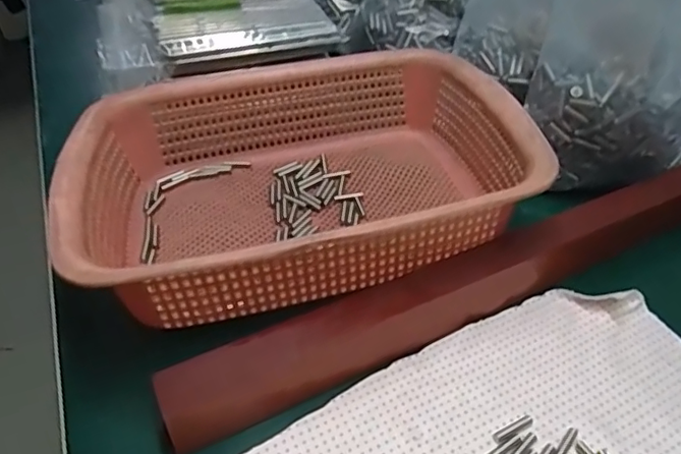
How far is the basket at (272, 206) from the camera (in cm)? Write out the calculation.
Opposite edges: (47, 251), (554, 149)
Actual span ≈ 37.2 cm
Span in the image = √((554 - 47)² + (251 - 149)²) = 517 px
Focal length ≈ 570 px
Distance from the camera = focal length × actual span / span in the image = 570 × 37.2 / 517 = 41.0 cm
